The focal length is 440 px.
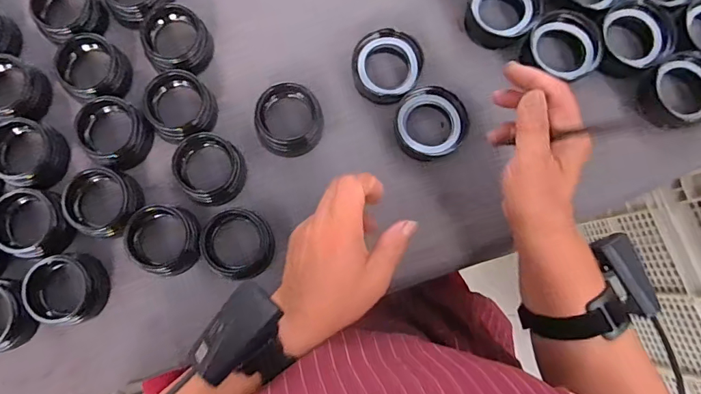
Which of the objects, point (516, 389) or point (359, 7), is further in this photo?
point (359, 7)

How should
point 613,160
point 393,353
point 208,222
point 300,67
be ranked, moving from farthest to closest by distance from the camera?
point 613,160
point 300,67
point 208,222
point 393,353

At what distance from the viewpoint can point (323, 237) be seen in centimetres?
32.3

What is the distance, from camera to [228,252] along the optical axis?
1.353 ft

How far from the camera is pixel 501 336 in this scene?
554 mm

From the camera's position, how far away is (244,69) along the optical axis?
0.456 meters

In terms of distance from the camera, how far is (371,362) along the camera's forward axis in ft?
1.025

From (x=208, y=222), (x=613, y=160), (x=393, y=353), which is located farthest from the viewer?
(x=613, y=160)

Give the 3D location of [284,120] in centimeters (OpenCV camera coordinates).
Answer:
(-6.6, -7.6, 43.9)

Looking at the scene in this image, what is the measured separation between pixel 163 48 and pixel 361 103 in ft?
0.695

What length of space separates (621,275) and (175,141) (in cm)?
42.4

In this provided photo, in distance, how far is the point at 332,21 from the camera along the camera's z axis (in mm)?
474

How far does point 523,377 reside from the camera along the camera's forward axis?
0.299 metres

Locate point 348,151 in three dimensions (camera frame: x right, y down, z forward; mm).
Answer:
(-4, -44, 444)

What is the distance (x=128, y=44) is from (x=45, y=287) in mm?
255

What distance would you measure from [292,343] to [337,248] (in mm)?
79

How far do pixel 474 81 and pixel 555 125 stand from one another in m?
0.135

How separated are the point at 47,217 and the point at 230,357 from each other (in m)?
0.265

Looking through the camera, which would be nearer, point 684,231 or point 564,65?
point 564,65

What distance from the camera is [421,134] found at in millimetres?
453

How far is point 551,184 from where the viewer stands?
0.344m

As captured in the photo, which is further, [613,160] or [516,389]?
[613,160]

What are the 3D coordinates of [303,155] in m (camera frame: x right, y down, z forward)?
(-0.048, -0.041, 0.442)
